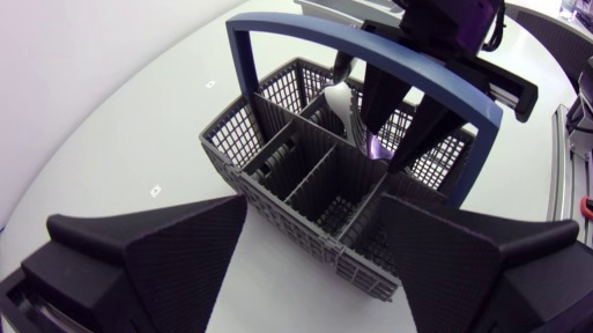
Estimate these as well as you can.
farther from viewpoint pixel (498,64) vs pixel (423,137): pixel (498,64)
pixel (235,10) observed depth: 671 millimetres
closer to camera (pixel (219,83) vs pixel (369,322)): pixel (369,322)
estimated depth of pixel (268,133): 299 millimetres
estimated depth of pixel (289,291): 263 millimetres
